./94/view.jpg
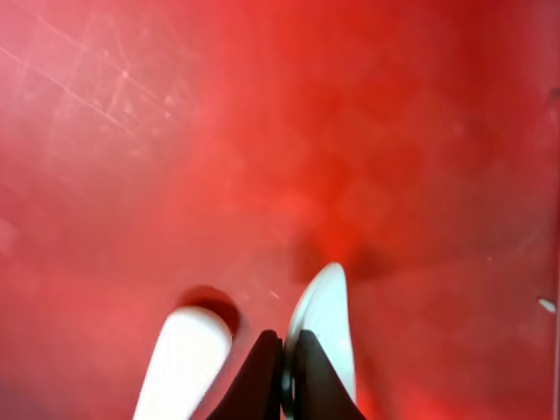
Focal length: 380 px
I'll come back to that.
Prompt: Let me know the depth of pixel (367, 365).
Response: 120 millimetres

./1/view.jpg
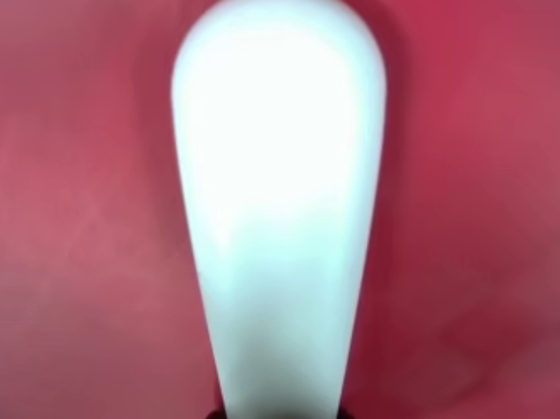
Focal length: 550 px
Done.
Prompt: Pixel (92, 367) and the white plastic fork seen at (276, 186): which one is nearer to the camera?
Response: the white plastic fork seen at (276, 186)

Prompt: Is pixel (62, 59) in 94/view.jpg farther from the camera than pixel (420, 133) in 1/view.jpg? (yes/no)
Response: yes

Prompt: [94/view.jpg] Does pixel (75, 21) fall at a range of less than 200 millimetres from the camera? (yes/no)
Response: yes

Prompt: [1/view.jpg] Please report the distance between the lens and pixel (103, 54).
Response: 64 millimetres

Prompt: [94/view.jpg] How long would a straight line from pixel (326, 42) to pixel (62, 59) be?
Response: 70 millimetres

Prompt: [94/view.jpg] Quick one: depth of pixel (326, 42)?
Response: 88 millimetres

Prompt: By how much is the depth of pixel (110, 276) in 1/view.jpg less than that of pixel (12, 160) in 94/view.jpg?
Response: 34 millimetres

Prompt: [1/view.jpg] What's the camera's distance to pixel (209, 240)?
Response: 70 millimetres

